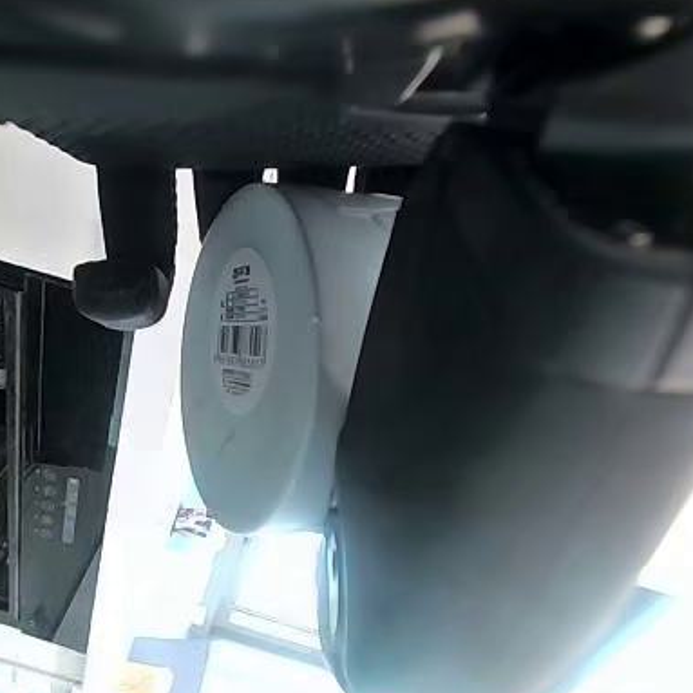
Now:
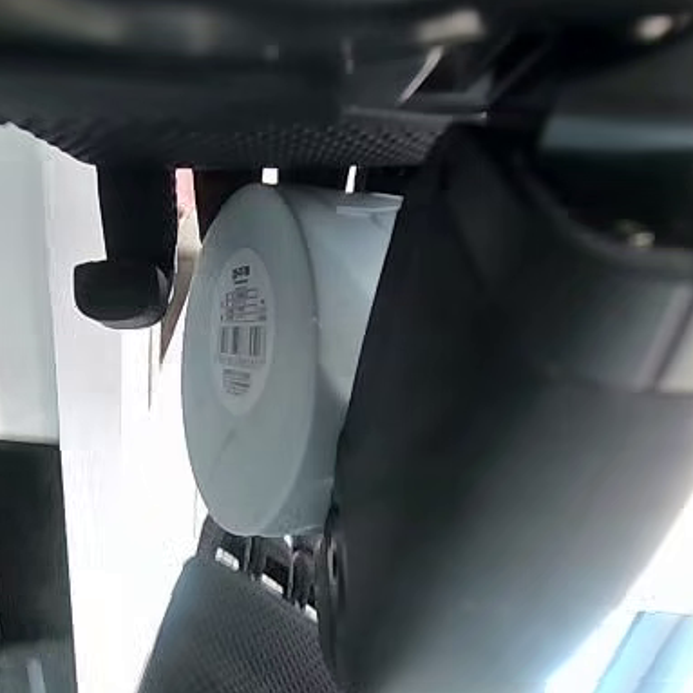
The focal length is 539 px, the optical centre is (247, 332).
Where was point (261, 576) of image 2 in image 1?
hidden
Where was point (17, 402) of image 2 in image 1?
hidden
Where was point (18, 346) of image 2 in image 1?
hidden
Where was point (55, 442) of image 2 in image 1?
hidden
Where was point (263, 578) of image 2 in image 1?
hidden
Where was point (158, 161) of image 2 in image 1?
on the gripper
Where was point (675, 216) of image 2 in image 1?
on the gripper
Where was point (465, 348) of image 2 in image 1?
on the gripper
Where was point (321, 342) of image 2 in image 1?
moved
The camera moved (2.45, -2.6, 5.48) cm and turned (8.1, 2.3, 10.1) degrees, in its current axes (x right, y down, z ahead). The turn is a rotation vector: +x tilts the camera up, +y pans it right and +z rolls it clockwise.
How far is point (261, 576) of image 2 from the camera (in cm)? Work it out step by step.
Same point in image 1: hidden, so can't triangulate
Estimated depth ~ 17.6 cm
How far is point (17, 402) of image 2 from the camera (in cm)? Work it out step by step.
Same point in image 1: hidden, so can't triangulate
Estimated depth ~ 38.7 cm
